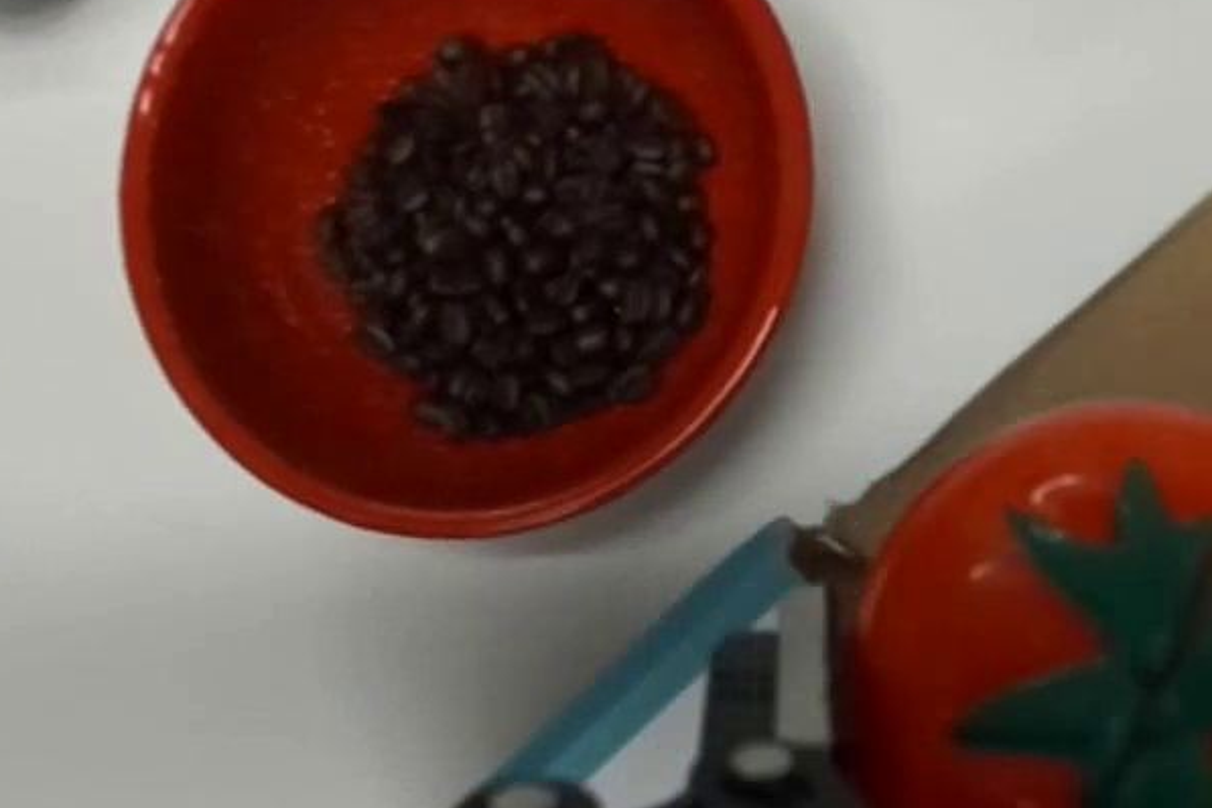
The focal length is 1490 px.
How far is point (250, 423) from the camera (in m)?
0.345
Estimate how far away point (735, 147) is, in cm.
37.0
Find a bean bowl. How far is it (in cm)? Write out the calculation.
Pixel: (266, 220)
Edges: (118, 188), (813, 188)
Span in the image = 813 - 118 = 695 px
True span ≈ 16.3 cm
Distance = focal length * true span / span in the image = 1490 * 16.3 / 695 = 34.9 cm
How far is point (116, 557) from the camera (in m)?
0.400
